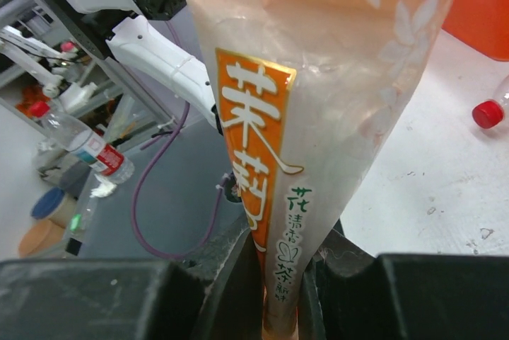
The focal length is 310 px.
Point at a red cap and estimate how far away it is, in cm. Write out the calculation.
Location: (488, 112)
Edge pixels: (482, 103), (493, 125)
Size in the image = √((493 − 482)² + (125 − 103)²) = 25 px
Real size ≈ 3.0 cm
Distance = focal length × real size ÷ size in the image = 310 × 3.0 ÷ 25 = 37.2 cm
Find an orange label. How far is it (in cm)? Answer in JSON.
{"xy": [254, 81], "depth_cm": 6.5}
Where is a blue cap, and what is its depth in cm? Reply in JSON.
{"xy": [52, 197], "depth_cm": 213.6}
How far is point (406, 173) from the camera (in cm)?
41.0
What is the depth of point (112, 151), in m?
0.680
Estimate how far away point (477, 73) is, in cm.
46.2
